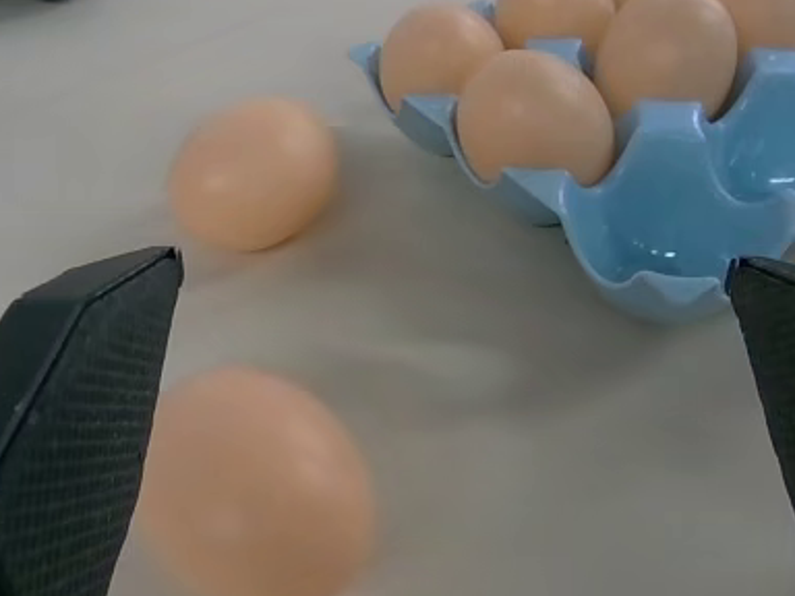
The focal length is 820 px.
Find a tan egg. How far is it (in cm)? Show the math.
Location: (255, 172)
Endpoints: (174, 216), (334, 136)
Span in pixels = sqrt((334 - 174)**2 + (216 - 136)**2) = 179 px
Real span ~ 4.8 cm
Distance from the camera = focal length * real span / span in pixels = 820 * 4.8 / 179 = 22.0 cm
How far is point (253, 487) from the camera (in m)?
0.133
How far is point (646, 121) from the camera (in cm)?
20.8
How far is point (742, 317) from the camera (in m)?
0.102
